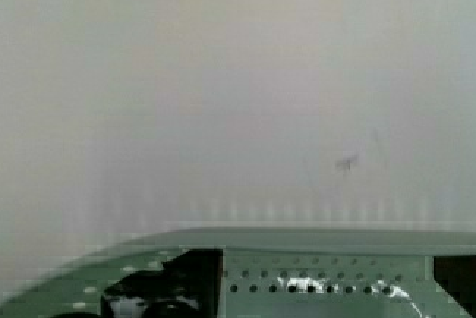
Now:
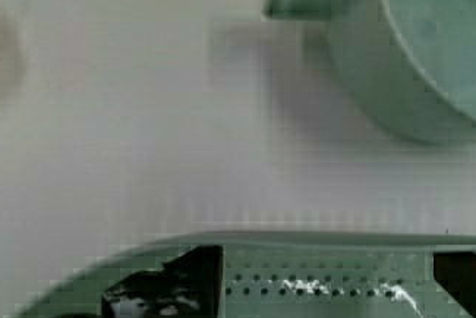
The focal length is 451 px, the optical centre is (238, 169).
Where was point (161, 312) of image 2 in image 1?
on the gripper
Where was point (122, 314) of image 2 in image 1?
on the gripper
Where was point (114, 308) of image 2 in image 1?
on the gripper
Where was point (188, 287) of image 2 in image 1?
on the gripper
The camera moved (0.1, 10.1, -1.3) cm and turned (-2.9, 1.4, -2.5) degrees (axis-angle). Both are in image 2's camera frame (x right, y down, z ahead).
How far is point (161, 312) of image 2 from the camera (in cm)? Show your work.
Same point in image 1: it moves with the camera, so can't triangulate
Estimated depth ≈ 10.2 cm
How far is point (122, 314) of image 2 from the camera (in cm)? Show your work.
Same point in image 1: it moves with the camera, so can't triangulate
Estimated depth ≈ 10.5 cm
